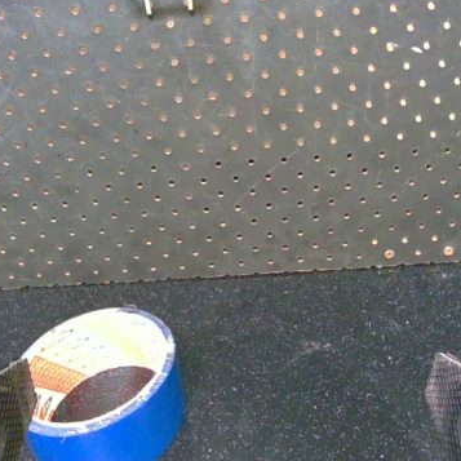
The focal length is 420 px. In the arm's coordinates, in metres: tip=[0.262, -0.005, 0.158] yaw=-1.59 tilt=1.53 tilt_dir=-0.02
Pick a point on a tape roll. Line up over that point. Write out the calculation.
Tape roll: at (106, 382)
Where the gripper would land: below the image
Offset right in the image ~ -0.094 m
Offset up in the image ~ 0.117 m
Image right, in the arm's axes = (cos(yaw), sin(yaw)) = (cos(-1.59), sin(-1.59)) = (-0.019, -1.000)
Image up, in the arm's axes = (-sin(yaw), cos(yaw)) = (1.000, -0.019)
Move = offset right * image right + offset up * image up = -0.094 * (-0.019, -1.000) + 0.117 * (1.000, -0.019) = (0.119, 0.092) m
Goal = tip + move = (0.262, -0.005) + (0.119, 0.092) = (0.381, 0.087) m
Distance to move = sqrt(0.119**2 + 0.092**2) = 0.150 m
Lined up before the move (within 0.02 m)? 0.150 >= 0.02, so no
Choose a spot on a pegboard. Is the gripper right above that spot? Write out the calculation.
Pegboard: at (338, 138)
Where the gripper would land: below the image
Offset right in the image ~ 0.075 m
Offset up in the image ~ 0.244 m
Image right, in the arm's axes = (cos(yaw), sin(yaw)) = (cos(-1.59), sin(-1.59)) = (-0.019, -1.000)
Image up, in the arm's axes = (-sin(yaw), cos(yaw)) = (1.000, -0.019)
Move = offset right * image right + offset up * image up = 0.075 * (-0.019, -1.000) + 0.244 * (1.000, -0.019) = (0.243, -0.080) m
Goal = tip + move = (0.262, -0.005) + (0.243, -0.080) = (0.505, -0.085) m
Distance to move = sqrt(0.243**2 + (-0.080)**2) = 0.256 m
Lined up (within 0.02 m)? 0.256 >= 0.02, so no
